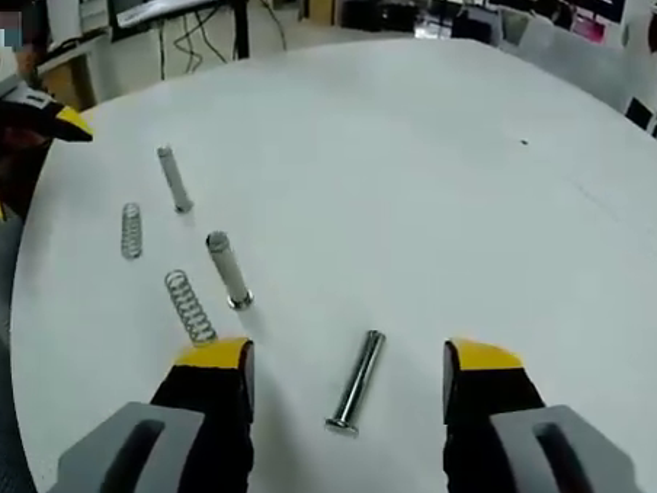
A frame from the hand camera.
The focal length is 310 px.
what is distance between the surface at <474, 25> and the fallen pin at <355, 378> 384.8 cm
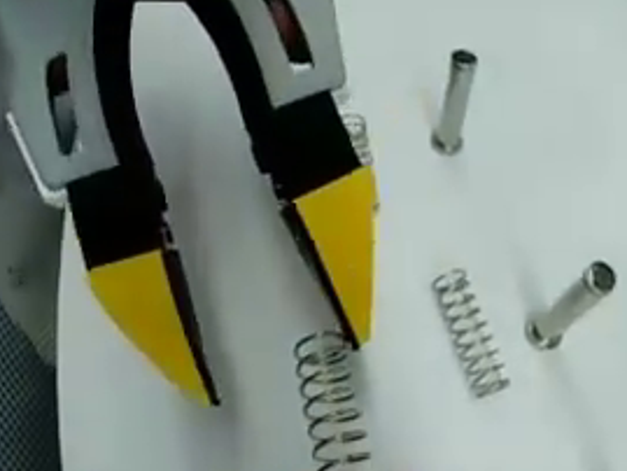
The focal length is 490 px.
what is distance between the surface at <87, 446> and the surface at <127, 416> 2.4 cm
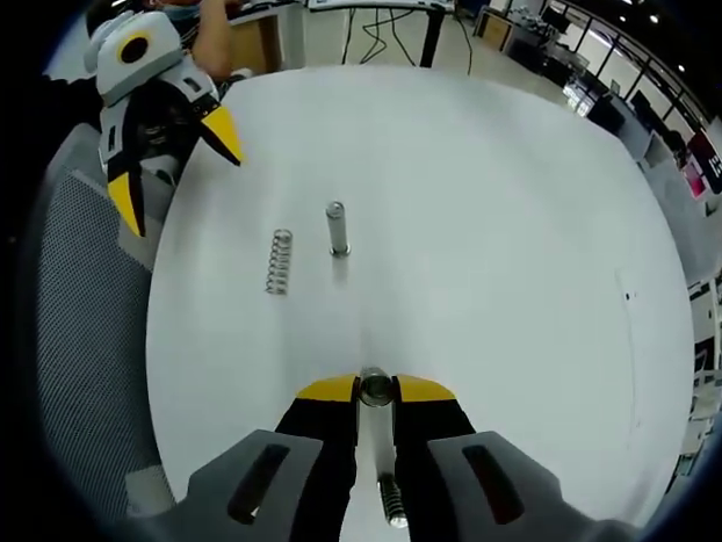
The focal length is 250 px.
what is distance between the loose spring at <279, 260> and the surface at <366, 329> 9.0 cm
